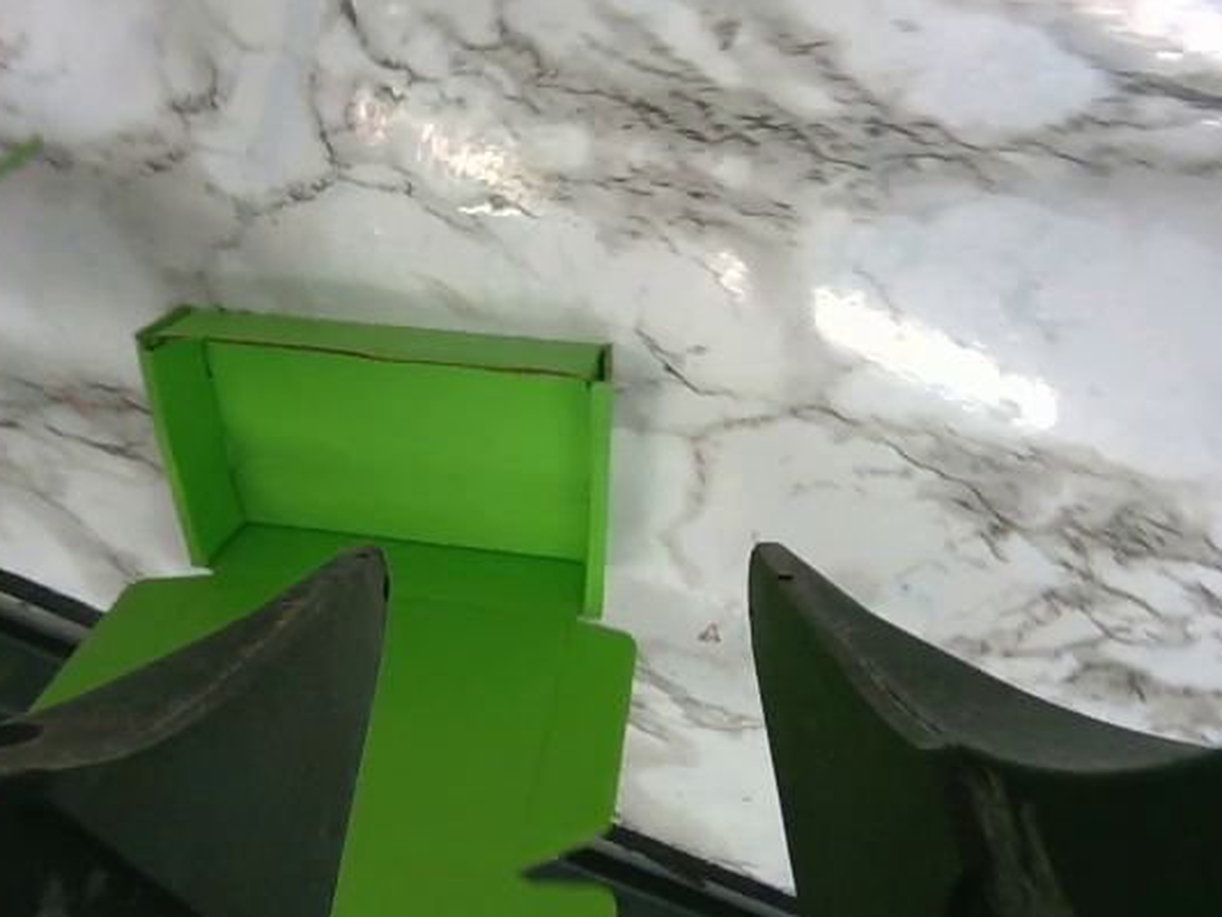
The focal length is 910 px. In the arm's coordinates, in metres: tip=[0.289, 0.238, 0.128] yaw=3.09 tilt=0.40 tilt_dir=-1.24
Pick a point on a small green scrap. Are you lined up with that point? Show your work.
Small green scrap: at (21, 155)
Where the gripper would land: (642, 318)
Error right in the image ≈ -0.175 m
Error up in the image ≈ 0.041 m
Image right, in the arm's axes = (cos(yaw), sin(yaw)) = (cos(3.09), sin(3.09)) = (-0.999, 0.052)
Image up, in the arm's axes = (-sin(yaw), cos(yaw)) = (-0.052, -0.999)
Move = error right · image right + error up · image up = -0.175 · (-0.999, 0.052) + 0.041 · (-0.052, -0.999) = (0.173, -0.050) m
Goal = tip + move = (0.289, 0.238) + (0.173, -0.050) = (0.462, 0.188) m
Length of the move = √(0.173² + (-0.050)²) = 0.180 m
Lined up (within 0.02 m)? 0.180 ≥ 0.02, so no
